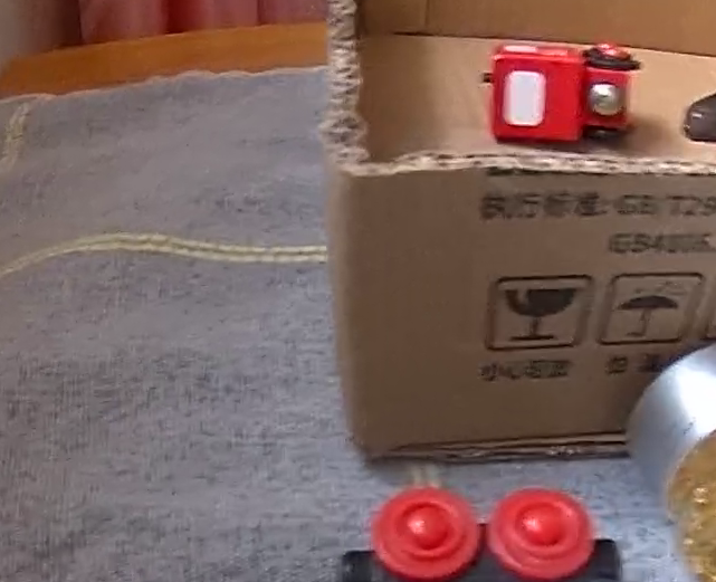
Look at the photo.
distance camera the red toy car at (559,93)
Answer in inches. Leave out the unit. 10.1
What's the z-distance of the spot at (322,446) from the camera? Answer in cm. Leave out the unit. 19.3
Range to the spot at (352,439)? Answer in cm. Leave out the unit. 18.6
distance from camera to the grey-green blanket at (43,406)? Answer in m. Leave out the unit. 0.205
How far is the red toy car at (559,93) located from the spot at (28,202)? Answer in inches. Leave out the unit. 7.3
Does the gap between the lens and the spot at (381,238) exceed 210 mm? nope
